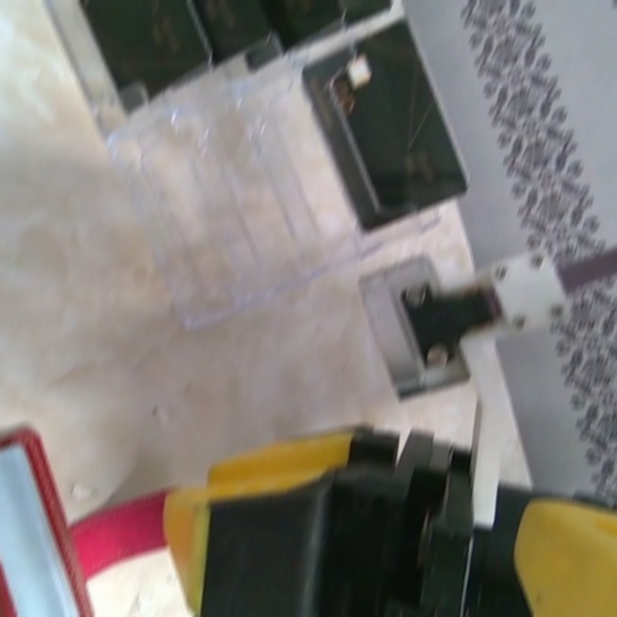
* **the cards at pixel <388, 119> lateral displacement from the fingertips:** 7.1 centimetres right
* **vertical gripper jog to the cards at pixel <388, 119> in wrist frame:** 4.2 centimetres up
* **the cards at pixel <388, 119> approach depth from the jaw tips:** 21.5 centimetres
